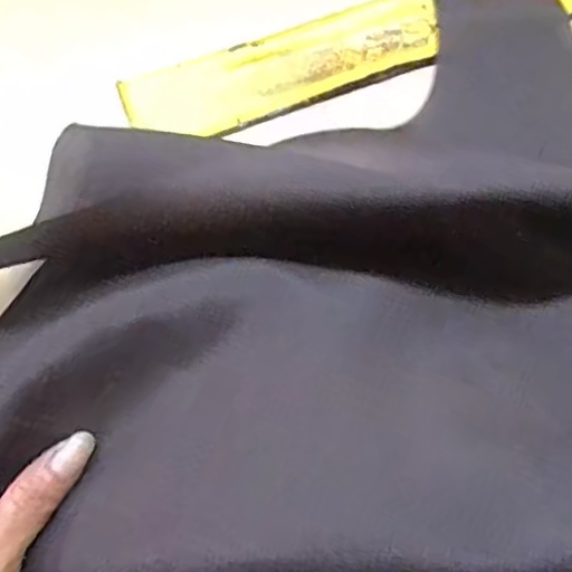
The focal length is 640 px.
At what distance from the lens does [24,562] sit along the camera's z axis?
27.0 centimetres

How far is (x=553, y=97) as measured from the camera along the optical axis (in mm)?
334

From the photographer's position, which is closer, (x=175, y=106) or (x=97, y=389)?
(x=97, y=389)

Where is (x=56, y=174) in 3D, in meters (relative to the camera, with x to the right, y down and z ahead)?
(-0.113, -0.058, 0.341)

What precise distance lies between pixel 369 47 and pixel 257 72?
6.3 cm

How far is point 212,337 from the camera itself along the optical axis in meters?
0.279

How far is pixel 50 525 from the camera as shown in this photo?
276 millimetres

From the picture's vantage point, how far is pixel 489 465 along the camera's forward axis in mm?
239

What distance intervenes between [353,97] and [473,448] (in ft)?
0.644

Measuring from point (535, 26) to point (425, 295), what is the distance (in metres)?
0.180

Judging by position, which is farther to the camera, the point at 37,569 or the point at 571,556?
the point at 37,569

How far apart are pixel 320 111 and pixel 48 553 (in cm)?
23.5

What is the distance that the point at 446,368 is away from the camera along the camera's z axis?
26.1 centimetres

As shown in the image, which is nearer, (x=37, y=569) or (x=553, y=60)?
(x=37, y=569)

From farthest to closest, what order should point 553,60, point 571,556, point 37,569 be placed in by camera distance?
point 553,60
point 37,569
point 571,556

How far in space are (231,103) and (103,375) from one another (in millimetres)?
156

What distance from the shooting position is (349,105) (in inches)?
13.36

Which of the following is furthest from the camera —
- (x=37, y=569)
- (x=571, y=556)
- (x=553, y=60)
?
(x=553, y=60)

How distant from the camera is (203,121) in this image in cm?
34.6

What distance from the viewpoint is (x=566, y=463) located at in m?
0.233

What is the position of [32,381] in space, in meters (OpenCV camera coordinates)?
(-0.097, 0.037, 0.276)

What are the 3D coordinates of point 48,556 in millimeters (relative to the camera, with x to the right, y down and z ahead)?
(-88, 103, 273)
